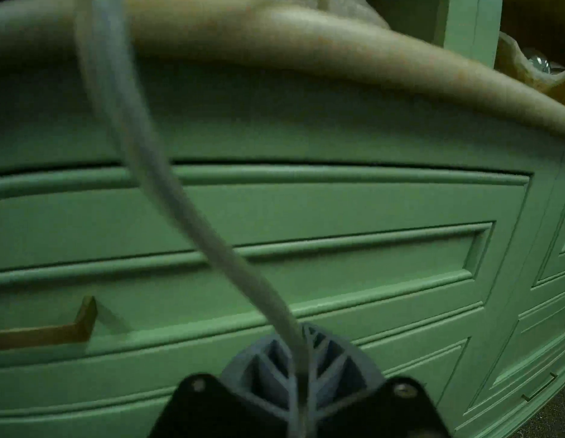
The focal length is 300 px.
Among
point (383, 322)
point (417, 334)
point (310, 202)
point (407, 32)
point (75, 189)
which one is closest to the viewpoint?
point (75, 189)

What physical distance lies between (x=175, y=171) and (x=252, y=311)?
0.091 meters

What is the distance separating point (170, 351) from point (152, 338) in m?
0.012

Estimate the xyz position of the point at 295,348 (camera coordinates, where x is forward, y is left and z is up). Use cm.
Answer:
(8.9, -0.4, -4.1)

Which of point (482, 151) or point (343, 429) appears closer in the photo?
point (343, 429)

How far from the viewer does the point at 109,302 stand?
0.136m

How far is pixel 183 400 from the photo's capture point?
69 mm

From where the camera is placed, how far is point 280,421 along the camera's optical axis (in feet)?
0.203

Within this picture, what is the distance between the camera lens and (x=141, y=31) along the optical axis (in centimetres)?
8.2

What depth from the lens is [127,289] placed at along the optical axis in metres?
0.137

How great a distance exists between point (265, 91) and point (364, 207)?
8.2cm

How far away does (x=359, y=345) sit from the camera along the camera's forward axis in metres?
0.208

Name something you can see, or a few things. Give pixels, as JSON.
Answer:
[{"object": "clear cable", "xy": [151, 157]}]

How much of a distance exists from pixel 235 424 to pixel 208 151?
0.099 metres

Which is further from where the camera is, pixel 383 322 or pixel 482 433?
pixel 482 433

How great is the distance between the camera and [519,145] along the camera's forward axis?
0.638 ft

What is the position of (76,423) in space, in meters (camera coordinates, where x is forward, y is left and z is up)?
(0.143, 0.124, -0.118)

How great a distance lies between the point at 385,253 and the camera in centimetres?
18.9
